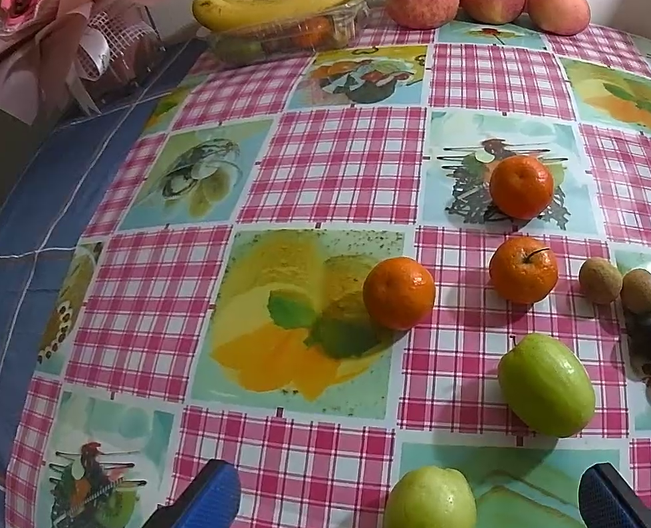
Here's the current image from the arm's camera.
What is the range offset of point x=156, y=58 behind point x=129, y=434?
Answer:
29.4 centimetres
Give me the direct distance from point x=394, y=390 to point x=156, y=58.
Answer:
56.7 centimetres
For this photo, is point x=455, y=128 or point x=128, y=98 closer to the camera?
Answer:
point x=455, y=128
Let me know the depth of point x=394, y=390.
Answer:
19.4 centimetres
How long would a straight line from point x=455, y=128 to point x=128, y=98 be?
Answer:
42.2 centimetres
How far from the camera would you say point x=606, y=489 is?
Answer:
7.1 centimetres
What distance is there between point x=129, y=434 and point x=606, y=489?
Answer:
24.6 centimetres
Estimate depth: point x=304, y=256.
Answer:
25.2 centimetres
